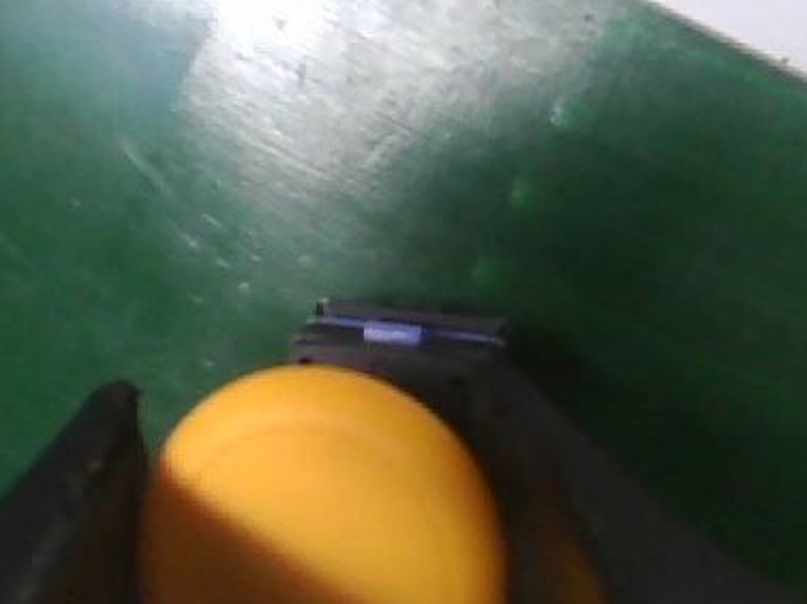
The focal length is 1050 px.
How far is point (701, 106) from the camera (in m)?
0.17
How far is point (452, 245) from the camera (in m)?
0.18
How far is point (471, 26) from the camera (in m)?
0.18
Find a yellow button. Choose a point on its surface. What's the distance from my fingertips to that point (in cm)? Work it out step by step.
Where the fingertips would meet: pixel (326, 462), depth ≈ 11.7 cm
Yellow button: pixel (322, 551), depth ≈ 9.2 cm
Forward = object depth − fingertip depth = 9.2 − 11.7 = -2.5 cm
Right of the fingertips ≈ -0.1 cm
Down from the fingertips ≈ 0.1 cm
Total distance = √(forward² + right² + down²) = √((-2.5)² + (-0.1)² + 0.1²) = 2.5 cm
